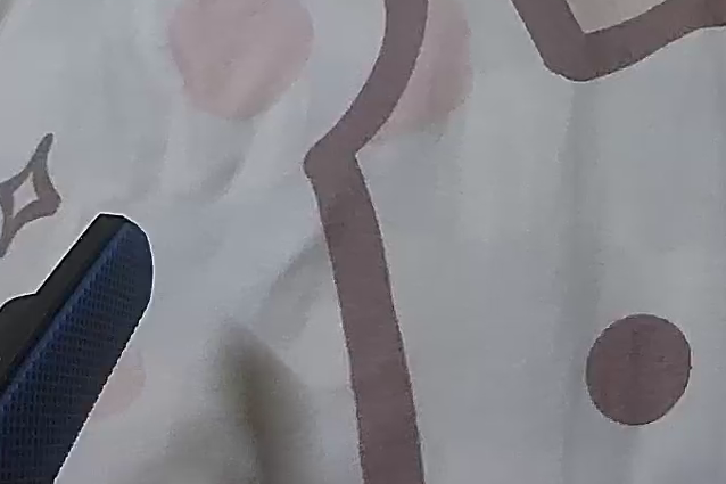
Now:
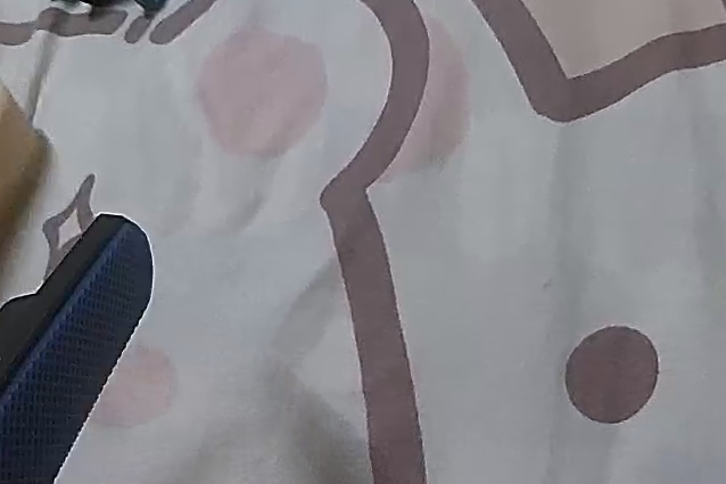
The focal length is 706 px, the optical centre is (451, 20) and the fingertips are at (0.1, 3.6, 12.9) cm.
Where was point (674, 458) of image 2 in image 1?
[700, 462]
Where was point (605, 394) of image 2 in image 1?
[623, 392]
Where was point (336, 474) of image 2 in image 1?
[323, 479]
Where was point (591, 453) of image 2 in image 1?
[606, 458]
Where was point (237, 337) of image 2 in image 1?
[209, 323]
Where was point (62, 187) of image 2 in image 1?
[16, 147]
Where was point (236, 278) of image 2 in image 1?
[209, 254]
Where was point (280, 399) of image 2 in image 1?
[259, 394]
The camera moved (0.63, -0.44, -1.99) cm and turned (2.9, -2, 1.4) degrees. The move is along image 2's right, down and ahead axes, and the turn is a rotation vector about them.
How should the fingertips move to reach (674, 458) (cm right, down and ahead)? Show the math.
Same point in image 1: (700, 462)
Lens distortion: too large to triangulate
Depth: about 11.5 cm
Right of the camera: about 4.4 cm
Down from the camera: about 8.7 cm
From the fingertips = (right, down, depth) - fingertips = (4.4, 8.7, 11.5) - (0.1, 3.6, 12.9) = (4.3, 5.1, -1.4) cm
Is that point where the fingertips would close? no
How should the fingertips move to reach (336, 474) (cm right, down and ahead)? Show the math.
Same point in image 1: (323, 479)
Lens distortion: noticeable, but triangulation still works here
With the camera's turn undone = (323, 479) rotated by (-2.9, 2, -1.4) degrees = (356, 532)
Shift in y = 532 - 474 = 58 px
Pixels from centre = 532 - 20 = 512 px
Depth = (focal length * move down - pixels from centre * move ahead) / shift = (706 * (-0.44) - 512 * (-1.99)) / 58 = (-310.64 - (-1018.88)) / 58 = 708.24 / 58 = 12.2 cm
Right of the camera: about -2.4 cm
Down from the camera: about 9.3 cm
From the fingertips = (right, down, depth) - fingertips = (-2.4, 9.3, 12.2) - (0.1, 3.6, 12.9) = (-2.5, 5.7, -0.7) cm
Is that point where the fingertips would close? no
